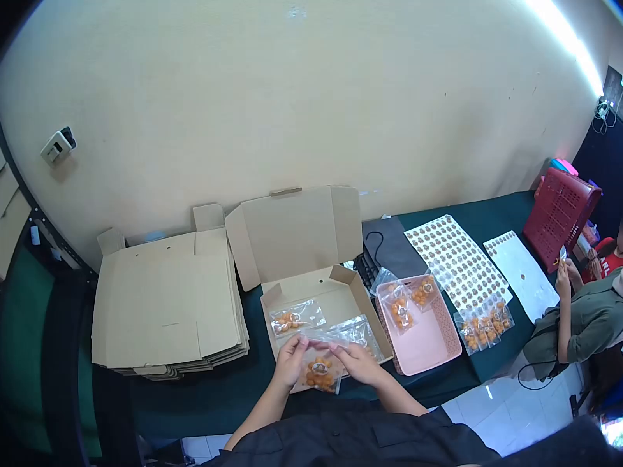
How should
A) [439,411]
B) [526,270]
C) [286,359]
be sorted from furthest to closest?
[526,270], [286,359], [439,411]

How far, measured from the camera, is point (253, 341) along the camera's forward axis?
2.216 feet

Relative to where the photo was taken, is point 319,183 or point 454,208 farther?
point 454,208

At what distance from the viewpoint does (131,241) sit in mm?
669

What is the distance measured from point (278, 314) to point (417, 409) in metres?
0.53

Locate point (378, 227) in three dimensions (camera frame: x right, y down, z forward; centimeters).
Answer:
(28.0, -2.6, 97.3)

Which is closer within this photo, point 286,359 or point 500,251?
point 286,359

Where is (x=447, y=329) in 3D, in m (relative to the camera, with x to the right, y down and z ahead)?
(0.461, 0.329, 0.672)

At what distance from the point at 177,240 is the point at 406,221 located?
908 mm

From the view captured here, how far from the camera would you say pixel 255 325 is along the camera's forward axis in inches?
27.86

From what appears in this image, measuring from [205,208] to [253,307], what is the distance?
1.160ft

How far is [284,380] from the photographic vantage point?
0.38m

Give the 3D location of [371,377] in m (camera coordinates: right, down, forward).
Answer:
(0.105, 0.262, 0.366)

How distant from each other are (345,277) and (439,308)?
36.0 cm

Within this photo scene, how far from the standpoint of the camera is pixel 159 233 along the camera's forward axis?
695 mm

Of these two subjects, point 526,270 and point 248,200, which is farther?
point 526,270

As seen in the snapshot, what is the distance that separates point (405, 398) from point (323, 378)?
0.592 ft

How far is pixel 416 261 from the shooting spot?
84.6 centimetres

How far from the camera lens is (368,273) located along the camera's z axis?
83.2cm

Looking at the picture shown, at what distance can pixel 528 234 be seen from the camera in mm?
994

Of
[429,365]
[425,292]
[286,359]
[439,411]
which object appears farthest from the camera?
[425,292]

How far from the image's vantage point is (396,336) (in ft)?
2.27

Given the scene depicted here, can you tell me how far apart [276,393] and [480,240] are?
109.7cm
